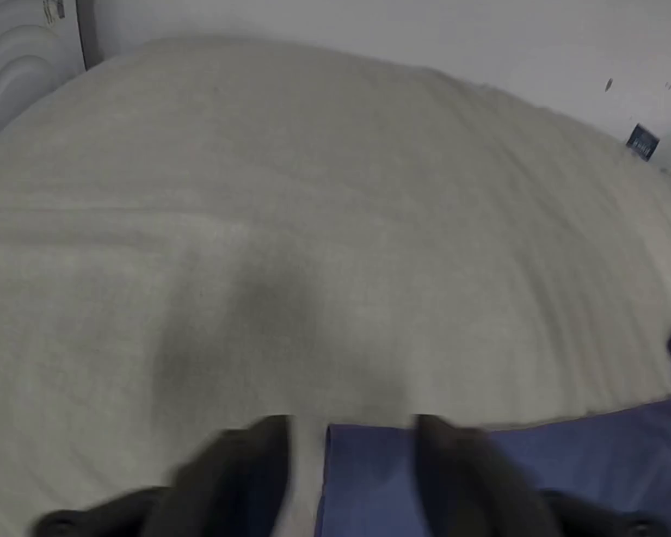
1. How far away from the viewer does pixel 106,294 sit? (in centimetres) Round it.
16
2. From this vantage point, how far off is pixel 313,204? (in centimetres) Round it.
23
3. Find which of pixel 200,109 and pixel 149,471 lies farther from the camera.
pixel 200,109
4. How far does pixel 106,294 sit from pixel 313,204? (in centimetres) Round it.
16
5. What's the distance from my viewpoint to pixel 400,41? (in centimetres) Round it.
66
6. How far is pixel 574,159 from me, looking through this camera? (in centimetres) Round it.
43
